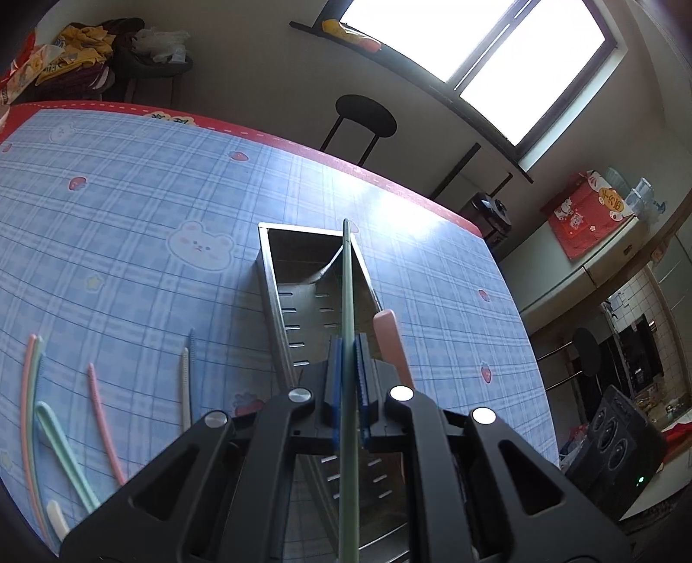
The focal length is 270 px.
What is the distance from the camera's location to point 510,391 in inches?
12.39

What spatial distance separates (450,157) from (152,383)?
4.752 feet

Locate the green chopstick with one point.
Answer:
(348,303)

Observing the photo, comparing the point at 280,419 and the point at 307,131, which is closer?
the point at 280,419

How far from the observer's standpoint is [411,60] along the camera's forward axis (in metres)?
0.878

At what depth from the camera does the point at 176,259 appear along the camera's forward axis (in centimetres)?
19.8

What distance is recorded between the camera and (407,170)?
4.158 ft

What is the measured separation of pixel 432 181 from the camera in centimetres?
132.9

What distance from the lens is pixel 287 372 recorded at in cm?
15.7

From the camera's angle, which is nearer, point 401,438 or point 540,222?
point 401,438

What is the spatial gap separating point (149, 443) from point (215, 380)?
71 millimetres

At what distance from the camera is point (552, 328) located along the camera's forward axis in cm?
167.3

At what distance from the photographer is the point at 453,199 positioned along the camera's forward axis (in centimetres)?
143.3

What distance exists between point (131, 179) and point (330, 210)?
0.257 meters

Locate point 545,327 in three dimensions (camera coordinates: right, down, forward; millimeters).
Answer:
(1640, 402, 1717)

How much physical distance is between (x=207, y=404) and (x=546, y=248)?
189.6cm

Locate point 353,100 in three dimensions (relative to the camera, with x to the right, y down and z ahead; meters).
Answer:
(0.028, -0.649, 0.817)

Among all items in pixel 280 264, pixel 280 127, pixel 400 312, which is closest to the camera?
pixel 280 264

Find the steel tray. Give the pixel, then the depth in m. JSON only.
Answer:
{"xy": [270, 277], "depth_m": 0.189}
